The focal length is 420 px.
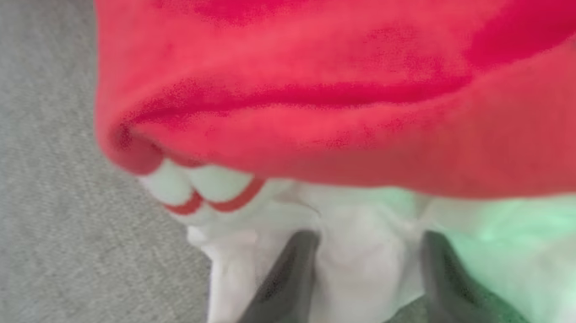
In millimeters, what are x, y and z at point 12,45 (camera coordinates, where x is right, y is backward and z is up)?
(-82, -143, 34)

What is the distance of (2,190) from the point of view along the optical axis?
12.8 centimetres

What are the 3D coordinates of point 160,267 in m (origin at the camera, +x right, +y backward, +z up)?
(-0.031, -0.105, -0.026)

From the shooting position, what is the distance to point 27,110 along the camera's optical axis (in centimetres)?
13.3

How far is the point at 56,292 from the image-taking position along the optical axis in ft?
0.371

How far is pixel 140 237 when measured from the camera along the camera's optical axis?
0.109 metres

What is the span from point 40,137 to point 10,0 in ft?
0.169

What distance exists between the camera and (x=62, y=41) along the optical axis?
137 mm

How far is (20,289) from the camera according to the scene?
0.118m

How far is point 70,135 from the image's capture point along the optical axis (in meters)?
0.125

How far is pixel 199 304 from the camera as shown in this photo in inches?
3.94

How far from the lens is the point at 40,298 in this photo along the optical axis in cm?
11.5

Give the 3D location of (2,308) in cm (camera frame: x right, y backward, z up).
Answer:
(-7.5, -11.9, -3.9)
